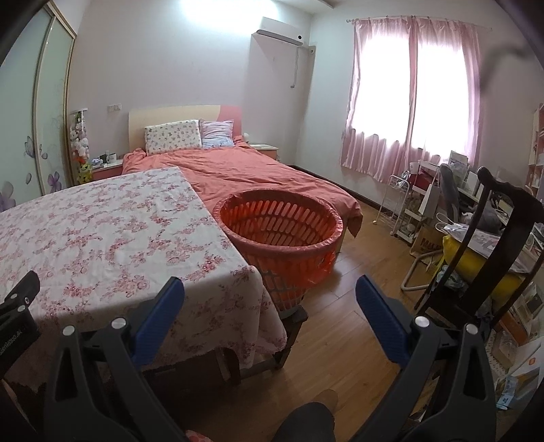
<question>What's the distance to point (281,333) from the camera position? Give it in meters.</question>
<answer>0.3 metres.</answer>
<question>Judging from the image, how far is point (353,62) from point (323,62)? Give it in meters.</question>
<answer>0.6 metres.</answer>
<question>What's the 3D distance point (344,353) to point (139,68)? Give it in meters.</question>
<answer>3.3 metres.</answer>
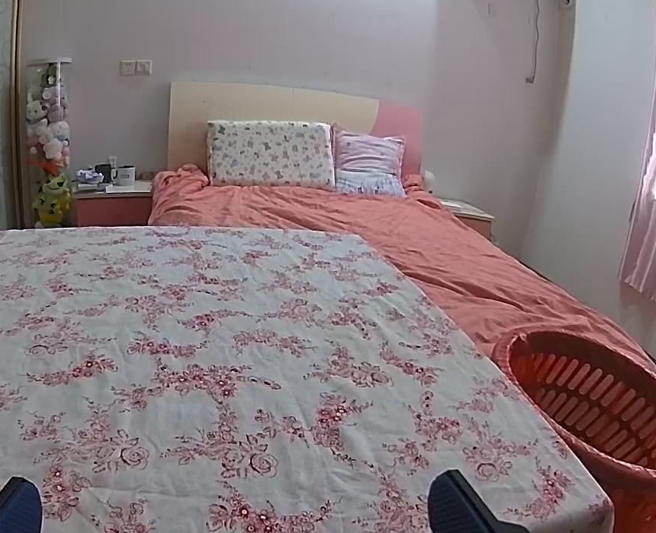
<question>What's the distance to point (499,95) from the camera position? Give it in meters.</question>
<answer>3.1 metres.</answer>
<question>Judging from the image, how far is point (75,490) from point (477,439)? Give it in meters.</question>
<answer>0.3 metres.</answer>
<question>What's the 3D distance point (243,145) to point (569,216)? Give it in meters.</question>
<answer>2.3 metres.</answer>
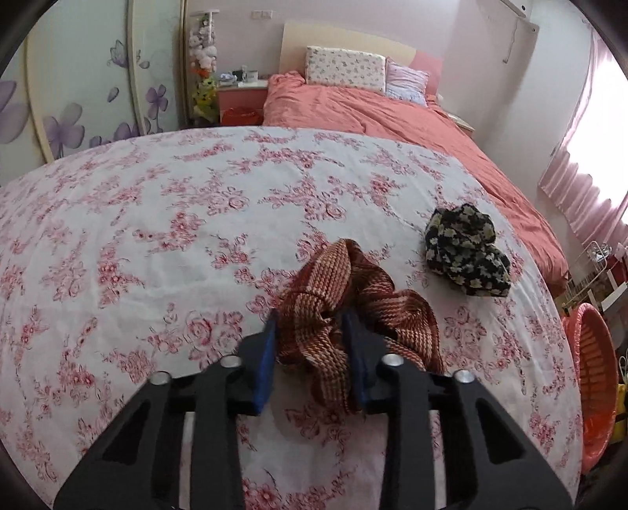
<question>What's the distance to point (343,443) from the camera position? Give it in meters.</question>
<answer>0.1 metres.</answer>
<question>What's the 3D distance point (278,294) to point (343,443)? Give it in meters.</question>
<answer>0.1 metres.</answer>
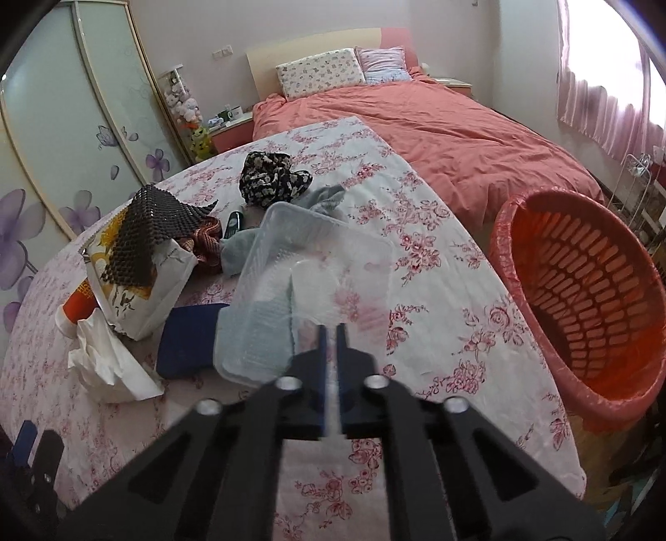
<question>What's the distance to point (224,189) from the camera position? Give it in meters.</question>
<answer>0.3 metres.</answer>
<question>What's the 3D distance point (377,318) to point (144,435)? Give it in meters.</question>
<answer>0.2 metres.</answer>
